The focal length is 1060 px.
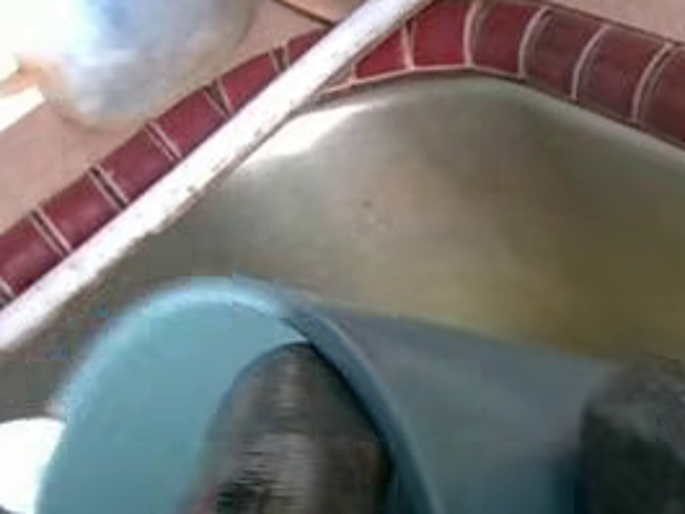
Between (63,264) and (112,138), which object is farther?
(112,138)

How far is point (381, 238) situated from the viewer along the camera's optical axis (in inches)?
11.47

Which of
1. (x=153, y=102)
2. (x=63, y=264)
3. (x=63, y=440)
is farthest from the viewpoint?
(x=153, y=102)

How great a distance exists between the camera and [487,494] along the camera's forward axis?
0.273ft

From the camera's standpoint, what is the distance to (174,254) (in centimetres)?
27.0

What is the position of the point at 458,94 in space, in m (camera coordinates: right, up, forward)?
(0.029, 0.040, 0.259)

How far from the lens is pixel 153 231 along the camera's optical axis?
0.864ft

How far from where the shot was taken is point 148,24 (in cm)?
27.5

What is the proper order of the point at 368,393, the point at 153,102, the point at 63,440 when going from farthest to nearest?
the point at 153,102
the point at 63,440
the point at 368,393

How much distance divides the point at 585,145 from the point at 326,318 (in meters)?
0.153

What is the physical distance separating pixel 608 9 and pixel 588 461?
0.156 meters

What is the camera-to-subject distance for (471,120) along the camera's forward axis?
0.260 m

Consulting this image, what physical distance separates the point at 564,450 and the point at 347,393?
0.88 inches

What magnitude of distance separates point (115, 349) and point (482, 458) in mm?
56

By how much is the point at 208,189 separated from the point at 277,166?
19 millimetres

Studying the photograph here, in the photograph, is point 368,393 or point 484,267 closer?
point 368,393

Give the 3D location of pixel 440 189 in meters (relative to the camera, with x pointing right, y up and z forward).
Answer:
(0.027, 0.018, 0.280)

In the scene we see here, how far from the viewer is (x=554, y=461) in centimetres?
9.2

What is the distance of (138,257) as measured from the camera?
0.265 m

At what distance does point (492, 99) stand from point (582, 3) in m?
0.032

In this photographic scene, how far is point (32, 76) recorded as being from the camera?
0.296 metres

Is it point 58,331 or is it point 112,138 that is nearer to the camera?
point 58,331

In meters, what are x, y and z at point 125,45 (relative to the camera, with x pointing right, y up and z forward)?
(-0.056, 0.055, 0.277)
